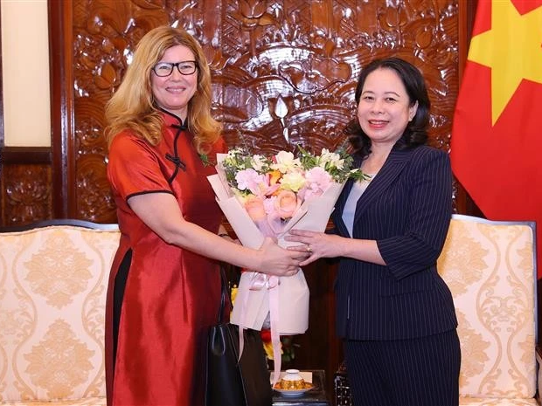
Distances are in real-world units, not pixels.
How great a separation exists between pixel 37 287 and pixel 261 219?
3.45ft

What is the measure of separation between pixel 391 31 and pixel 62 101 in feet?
4.98

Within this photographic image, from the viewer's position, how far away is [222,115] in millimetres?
3583

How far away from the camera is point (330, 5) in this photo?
11.6 feet

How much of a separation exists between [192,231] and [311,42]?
1.71 m

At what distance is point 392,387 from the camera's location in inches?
84.6

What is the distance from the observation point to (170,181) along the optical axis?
84.3 inches

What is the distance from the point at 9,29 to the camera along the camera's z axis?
11.8 feet

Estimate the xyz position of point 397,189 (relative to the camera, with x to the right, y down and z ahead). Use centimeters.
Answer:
(34, -4, 212)

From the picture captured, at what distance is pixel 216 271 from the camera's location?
226 cm

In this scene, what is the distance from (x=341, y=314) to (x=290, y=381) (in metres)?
0.52

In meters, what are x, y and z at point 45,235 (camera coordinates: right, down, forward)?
(-0.79, 0.11, 2.76)

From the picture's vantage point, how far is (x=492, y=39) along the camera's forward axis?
3.33 m

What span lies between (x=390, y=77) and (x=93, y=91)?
180 centimetres

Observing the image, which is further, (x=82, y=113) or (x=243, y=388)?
(x=82, y=113)

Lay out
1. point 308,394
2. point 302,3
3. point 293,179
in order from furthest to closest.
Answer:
point 302,3 → point 308,394 → point 293,179

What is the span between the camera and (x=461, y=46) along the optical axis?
3522 mm

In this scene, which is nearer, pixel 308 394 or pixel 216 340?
pixel 216 340

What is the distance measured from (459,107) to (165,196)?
171 cm

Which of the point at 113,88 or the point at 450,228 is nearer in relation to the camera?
the point at 450,228

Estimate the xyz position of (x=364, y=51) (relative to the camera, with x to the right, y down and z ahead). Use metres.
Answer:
(0.42, -0.68, 3.54)

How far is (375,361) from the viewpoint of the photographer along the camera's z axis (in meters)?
2.19

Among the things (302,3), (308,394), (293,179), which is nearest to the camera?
(293,179)
